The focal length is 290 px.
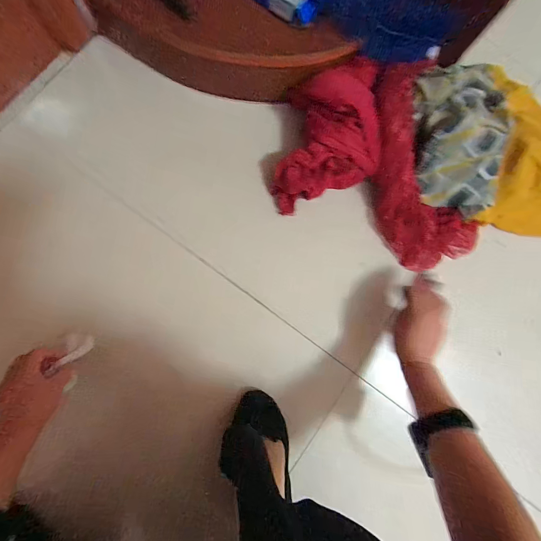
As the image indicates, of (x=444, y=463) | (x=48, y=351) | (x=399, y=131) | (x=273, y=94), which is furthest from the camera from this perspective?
(x=273, y=94)

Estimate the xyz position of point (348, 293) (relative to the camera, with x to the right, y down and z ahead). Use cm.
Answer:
(15.6, 4.5, 57.9)

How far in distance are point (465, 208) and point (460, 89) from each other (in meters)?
0.219

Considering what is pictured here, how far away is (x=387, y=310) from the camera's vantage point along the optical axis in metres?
0.549

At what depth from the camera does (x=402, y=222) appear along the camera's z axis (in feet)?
1.817

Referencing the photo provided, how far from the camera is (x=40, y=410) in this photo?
39.0 centimetres

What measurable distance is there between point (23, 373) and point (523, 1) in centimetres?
145.3

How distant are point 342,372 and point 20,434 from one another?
48.8 cm

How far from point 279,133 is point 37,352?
56.5 centimetres

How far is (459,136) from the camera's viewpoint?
0.534 metres

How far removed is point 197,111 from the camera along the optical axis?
0.616 m

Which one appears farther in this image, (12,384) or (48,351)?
(48,351)

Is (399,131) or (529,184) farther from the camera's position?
(529,184)

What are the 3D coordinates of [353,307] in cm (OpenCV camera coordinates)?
(16.3, 7.3, 57.2)

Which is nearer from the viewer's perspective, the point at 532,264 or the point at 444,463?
the point at 444,463

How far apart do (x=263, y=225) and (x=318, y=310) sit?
0.219 m

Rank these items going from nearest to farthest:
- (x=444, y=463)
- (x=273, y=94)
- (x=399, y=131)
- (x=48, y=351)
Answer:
1. (x=444, y=463)
2. (x=48, y=351)
3. (x=399, y=131)
4. (x=273, y=94)

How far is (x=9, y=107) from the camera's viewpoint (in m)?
0.551

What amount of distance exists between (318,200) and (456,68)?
310 millimetres

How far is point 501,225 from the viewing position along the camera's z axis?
64.2 cm

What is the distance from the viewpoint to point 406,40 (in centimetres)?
51.6

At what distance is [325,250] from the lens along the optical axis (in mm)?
610

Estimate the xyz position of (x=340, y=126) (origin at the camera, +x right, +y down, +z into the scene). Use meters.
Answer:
(0.121, -0.250, 0.503)
